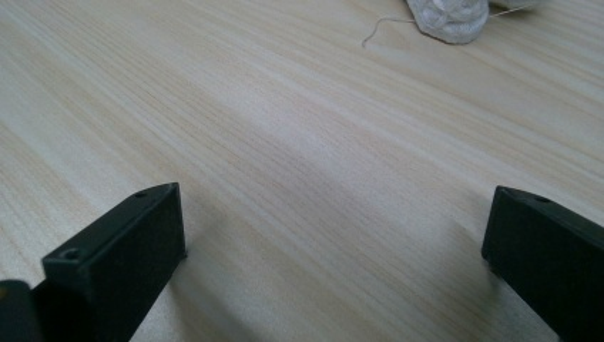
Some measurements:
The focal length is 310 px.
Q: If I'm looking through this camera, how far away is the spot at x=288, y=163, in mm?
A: 110
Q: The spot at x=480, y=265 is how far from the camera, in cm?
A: 9.3
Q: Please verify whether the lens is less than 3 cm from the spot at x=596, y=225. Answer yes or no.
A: no
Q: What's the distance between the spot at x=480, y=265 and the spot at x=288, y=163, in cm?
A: 6.9
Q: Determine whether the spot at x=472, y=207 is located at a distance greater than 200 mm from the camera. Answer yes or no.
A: no
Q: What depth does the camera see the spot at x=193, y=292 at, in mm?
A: 90
